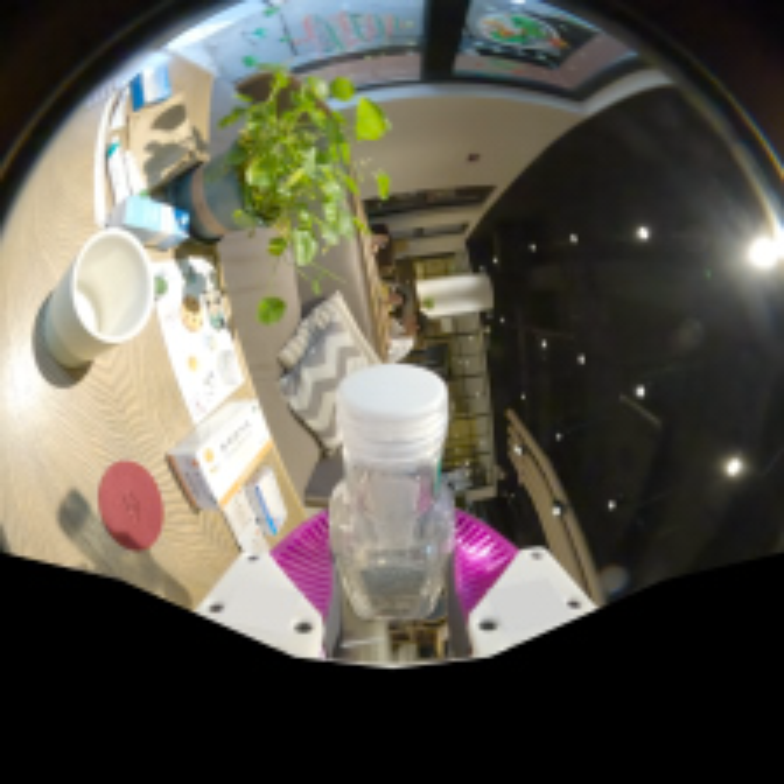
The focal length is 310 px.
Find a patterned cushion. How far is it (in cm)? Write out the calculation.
Location: (334, 355)
Endpoints: (304, 420), (356, 345)
Apparent size = sqrt((356 - 304)**2 + (420 - 345)**2) = 91 px
Actual size ~ 36.3 cm
Depth = focal length * actual size / apparent size = 310 * 36.3 / 91 = 123.7 cm
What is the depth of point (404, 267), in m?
4.298
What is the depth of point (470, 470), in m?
6.755
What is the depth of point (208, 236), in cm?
31.9
